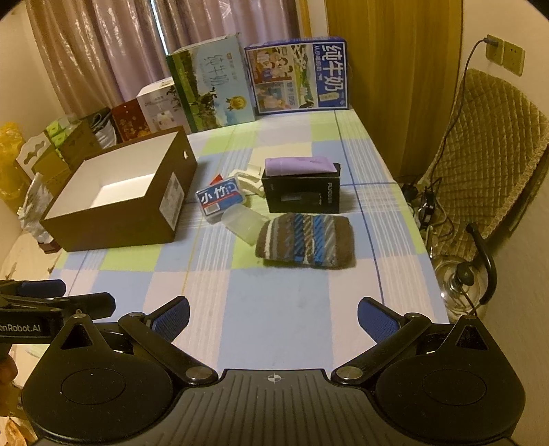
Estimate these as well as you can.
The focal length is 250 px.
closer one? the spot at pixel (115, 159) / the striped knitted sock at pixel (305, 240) The striped knitted sock at pixel (305, 240).
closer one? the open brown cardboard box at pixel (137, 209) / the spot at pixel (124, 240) The open brown cardboard box at pixel (137, 209).
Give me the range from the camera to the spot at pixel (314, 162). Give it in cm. 39.6 centimetres.
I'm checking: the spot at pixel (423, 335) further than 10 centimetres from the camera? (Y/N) N.
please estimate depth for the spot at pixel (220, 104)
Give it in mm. 672 millimetres.
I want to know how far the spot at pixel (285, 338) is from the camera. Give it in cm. 31.7 centimetres.
